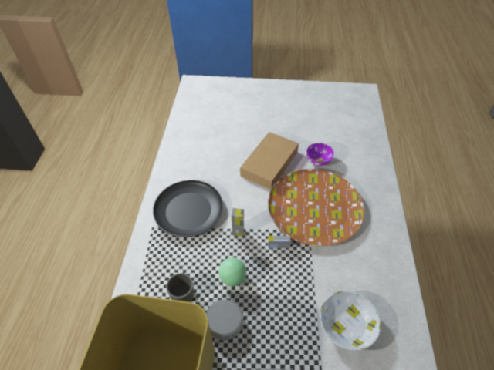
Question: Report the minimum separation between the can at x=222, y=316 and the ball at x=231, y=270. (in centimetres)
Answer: 3.6 centimeters

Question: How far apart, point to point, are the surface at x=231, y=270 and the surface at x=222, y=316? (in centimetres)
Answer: 10.5 centimeters

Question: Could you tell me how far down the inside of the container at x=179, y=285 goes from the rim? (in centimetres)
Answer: 4.9 centimeters

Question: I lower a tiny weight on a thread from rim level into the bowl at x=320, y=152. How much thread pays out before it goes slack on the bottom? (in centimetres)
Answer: 3.3 centimeters

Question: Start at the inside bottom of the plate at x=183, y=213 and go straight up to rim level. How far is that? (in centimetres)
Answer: 2.0 centimeters

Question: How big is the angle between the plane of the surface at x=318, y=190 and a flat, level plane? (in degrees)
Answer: 0°

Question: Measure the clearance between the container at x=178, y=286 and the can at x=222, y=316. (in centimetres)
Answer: 5.3 centimeters

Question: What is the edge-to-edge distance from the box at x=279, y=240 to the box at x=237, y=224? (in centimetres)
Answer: 6.9 centimeters

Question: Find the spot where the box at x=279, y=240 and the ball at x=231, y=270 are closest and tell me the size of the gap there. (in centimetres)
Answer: 9.1 centimeters

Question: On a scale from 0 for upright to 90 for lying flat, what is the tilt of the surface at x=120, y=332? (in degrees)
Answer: 0°

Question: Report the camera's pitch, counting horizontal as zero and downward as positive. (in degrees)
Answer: 51°

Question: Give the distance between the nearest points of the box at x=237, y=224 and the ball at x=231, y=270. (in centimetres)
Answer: 8.9 centimeters

